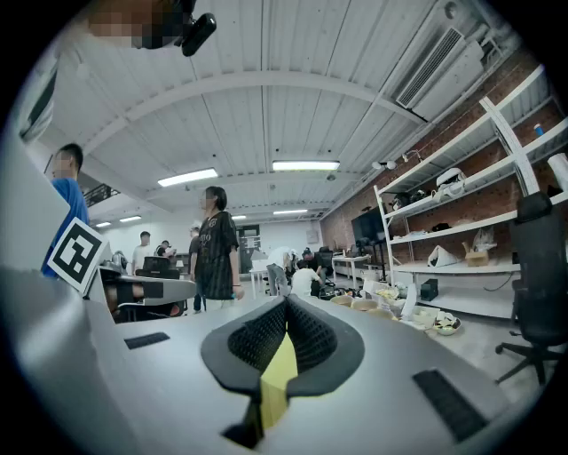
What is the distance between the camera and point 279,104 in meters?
1.45

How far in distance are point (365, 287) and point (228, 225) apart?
7.482 feet

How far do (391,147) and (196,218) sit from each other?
586.9 centimetres

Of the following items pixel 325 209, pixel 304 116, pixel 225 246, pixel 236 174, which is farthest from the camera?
pixel 325 209

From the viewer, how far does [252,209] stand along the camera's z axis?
4912 mm

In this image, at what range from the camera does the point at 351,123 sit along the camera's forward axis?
181.1 cm

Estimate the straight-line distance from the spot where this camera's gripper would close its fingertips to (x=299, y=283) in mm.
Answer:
2446

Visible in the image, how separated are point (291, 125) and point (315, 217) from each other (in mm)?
4312

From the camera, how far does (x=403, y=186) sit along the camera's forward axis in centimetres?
180.5

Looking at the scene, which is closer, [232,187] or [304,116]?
[304,116]

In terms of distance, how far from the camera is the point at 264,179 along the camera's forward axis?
304.3 cm

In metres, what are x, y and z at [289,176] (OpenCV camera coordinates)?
(0.055, -1.248, 3.108)

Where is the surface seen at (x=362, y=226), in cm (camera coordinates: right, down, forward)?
(172.6, -5.5, 287.6)

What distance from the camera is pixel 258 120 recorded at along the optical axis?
65.87 inches

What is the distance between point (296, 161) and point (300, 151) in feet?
1.44

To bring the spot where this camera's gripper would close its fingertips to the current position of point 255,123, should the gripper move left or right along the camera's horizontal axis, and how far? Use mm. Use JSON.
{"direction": "left", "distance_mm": 482}

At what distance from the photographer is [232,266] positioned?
907 mm

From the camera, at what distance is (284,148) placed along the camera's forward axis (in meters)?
2.36

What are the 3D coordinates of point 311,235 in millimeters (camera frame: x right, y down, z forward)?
(1004, 278, 5684)

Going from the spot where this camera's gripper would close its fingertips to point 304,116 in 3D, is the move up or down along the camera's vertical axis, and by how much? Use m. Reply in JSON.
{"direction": "up", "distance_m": 1.739}

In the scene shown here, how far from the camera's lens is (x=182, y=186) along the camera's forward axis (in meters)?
2.88

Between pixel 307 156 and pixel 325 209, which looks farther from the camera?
pixel 325 209

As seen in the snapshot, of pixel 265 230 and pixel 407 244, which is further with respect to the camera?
pixel 265 230

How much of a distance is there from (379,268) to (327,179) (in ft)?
7.59

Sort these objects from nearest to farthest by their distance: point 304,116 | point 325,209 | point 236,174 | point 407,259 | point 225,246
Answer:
point 225,246 < point 304,116 < point 407,259 < point 236,174 < point 325,209

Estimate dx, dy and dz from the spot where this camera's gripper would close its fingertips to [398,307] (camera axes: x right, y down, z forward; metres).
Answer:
(1.408, 0.934, 1.159)

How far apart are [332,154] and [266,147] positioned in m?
1.39
